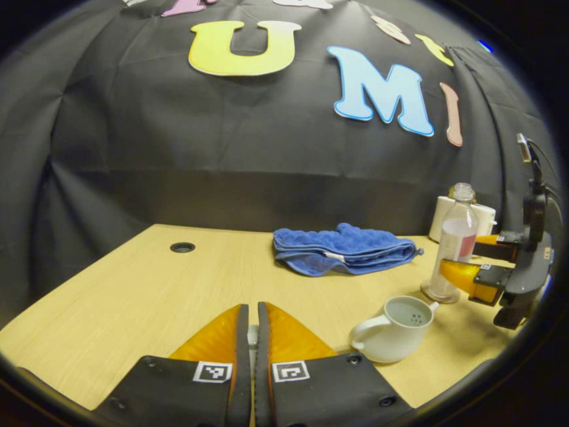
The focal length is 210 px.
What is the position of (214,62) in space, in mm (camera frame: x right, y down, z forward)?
(-164, -457, 396)

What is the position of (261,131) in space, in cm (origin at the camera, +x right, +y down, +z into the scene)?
(-5.3, -23.6, 49.3)

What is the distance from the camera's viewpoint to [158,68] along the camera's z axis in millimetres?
361

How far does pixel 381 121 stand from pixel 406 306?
553 mm

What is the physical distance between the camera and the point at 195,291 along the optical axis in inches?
10.68

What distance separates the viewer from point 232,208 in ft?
1.780

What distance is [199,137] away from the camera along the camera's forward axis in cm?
46.5

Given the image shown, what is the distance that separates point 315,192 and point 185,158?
0.353m

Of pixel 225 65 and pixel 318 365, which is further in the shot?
pixel 225 65

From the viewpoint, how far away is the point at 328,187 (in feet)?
1.804

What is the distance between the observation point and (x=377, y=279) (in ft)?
1.211

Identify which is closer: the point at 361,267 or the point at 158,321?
the point at 158,321

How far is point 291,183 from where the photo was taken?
53.7cm

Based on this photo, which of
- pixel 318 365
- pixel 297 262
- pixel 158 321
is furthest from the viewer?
pixel 297 262

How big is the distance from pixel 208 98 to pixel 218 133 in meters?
0.116

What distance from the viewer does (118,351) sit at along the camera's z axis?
11.6cm

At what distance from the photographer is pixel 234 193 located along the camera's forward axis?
52.9cm

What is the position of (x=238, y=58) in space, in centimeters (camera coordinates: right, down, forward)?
(-10.0, -47.4, 40.5)

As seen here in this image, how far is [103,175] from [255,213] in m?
0.463

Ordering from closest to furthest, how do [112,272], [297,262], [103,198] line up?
[112,272] → [297,262] → [103,198]

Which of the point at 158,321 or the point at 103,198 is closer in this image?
the point at 158,321

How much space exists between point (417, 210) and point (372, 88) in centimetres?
45.3

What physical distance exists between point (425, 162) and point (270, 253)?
1.919ft
